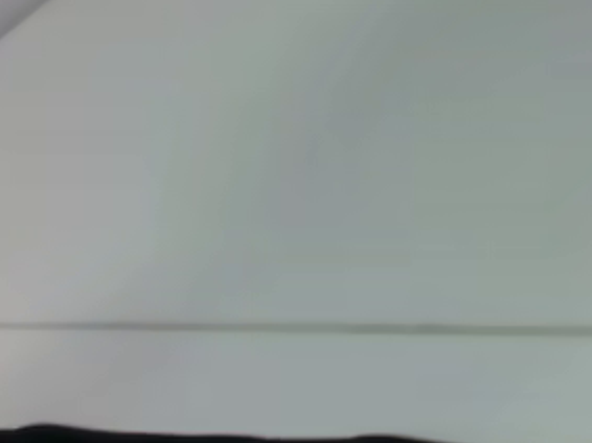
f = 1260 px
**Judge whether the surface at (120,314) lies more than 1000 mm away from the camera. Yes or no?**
no

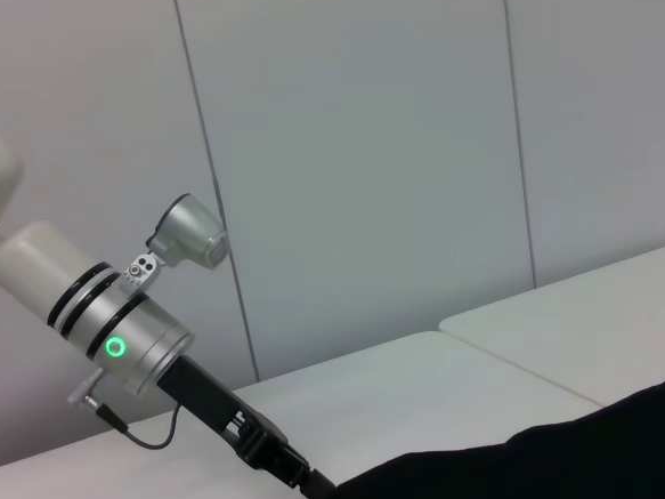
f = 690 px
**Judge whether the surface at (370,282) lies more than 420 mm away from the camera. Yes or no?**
yes

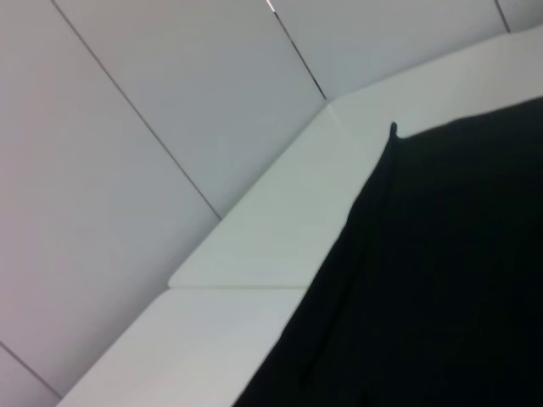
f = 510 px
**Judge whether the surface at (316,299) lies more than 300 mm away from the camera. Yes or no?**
yes

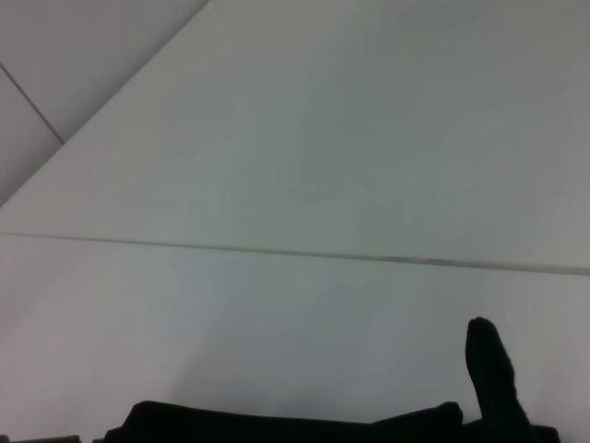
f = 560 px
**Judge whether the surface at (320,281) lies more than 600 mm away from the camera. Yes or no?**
no

